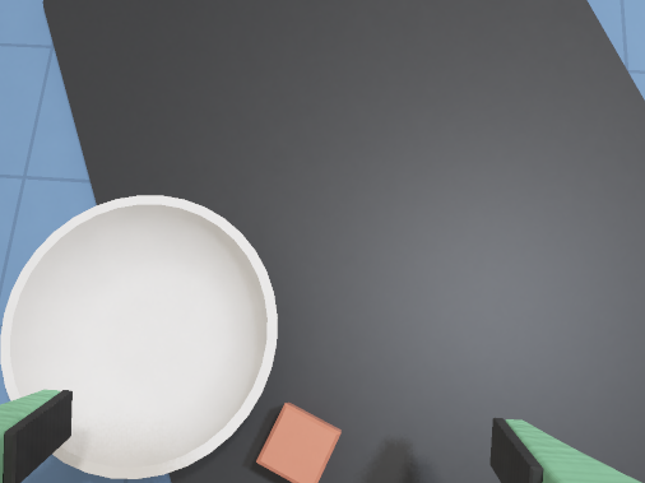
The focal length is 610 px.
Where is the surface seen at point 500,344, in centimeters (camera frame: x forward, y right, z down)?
(20.6, 5.9, 3.4)

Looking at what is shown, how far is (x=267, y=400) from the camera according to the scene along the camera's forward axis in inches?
8.00

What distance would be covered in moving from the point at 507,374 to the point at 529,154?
7.8cm

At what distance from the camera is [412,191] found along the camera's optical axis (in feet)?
0.72

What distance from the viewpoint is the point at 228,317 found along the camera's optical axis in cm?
20.5

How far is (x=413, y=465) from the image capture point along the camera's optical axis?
19.7cm

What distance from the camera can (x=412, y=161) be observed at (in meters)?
0.22

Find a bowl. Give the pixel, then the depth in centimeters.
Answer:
[143,333], 20.5 centimeters

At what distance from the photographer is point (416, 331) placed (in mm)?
207

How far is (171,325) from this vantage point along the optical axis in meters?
0.21

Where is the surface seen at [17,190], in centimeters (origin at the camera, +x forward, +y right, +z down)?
(22.6, -11.5, -1.9)

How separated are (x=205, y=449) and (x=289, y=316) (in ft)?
0.18

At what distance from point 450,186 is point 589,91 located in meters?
0.07

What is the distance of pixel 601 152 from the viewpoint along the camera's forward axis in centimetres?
22.2

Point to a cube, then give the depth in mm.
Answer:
(298,446), 181 mm

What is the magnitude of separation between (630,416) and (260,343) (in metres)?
0.12
